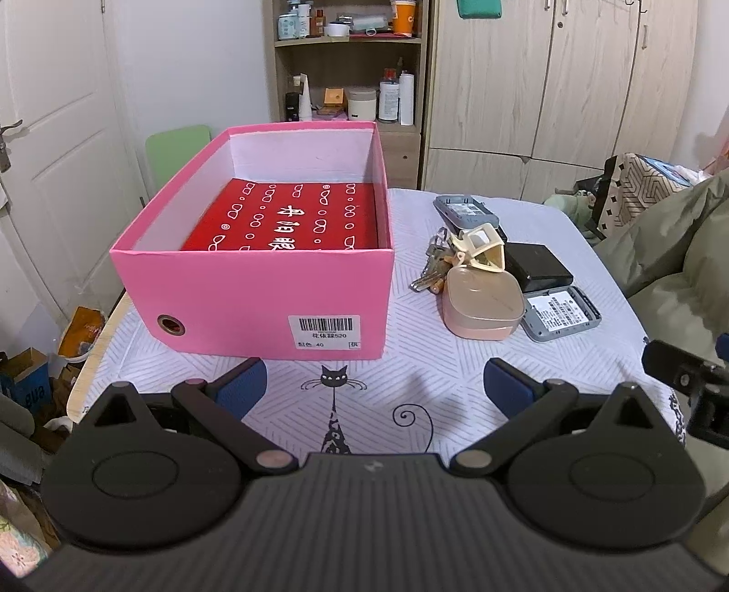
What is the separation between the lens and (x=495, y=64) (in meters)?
0.917

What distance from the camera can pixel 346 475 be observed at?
55 mm

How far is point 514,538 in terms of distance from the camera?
1.48 inches

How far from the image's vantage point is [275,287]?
21.7 cm

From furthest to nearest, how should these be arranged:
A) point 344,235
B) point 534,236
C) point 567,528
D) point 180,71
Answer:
point 180,71
point 534,236
point 344,235
point 567,528

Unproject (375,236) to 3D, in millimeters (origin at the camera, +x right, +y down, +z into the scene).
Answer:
(5, -50, 374)

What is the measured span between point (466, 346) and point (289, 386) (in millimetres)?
156

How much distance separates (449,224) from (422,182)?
2.801 feet

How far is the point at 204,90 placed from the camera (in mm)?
1303

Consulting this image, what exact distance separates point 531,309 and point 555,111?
42.61 inches

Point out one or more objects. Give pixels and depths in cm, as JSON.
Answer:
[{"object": "black box", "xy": [537, 267], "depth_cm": 33.9}, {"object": "rose-gold case", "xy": [483, 303], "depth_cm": 29.5}, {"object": "pink shoebox", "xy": [255, 296], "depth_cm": 22.2}, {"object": "white cloth", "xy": [410, 400], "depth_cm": 25.2}, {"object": "flat red packet", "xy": [291, 218], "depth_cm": 40.0}]

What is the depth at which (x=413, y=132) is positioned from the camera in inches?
44.93

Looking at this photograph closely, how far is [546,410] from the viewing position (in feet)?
0.241

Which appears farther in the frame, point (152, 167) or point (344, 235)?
point (152, 167)

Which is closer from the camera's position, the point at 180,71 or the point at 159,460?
the point at 159,460

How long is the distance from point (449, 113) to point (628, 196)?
65.5 cm

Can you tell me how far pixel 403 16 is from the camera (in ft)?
3.050

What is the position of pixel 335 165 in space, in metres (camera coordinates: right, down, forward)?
(-0.050, -0.164, 0.460)
